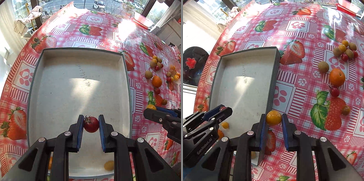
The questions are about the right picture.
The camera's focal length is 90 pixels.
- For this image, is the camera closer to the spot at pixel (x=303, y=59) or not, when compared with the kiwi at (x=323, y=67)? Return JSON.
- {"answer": false}
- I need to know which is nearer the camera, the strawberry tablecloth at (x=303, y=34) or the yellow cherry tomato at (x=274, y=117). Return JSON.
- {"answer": "yellow cherry tomato"}
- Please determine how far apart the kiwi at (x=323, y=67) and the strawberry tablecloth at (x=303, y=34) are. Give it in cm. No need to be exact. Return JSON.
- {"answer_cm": 13}
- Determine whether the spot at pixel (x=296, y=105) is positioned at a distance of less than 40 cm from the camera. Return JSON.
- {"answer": true}
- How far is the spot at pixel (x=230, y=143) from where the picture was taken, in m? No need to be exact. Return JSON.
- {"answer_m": 0.06}
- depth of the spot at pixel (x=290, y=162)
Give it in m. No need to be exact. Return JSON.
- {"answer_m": 0.15}
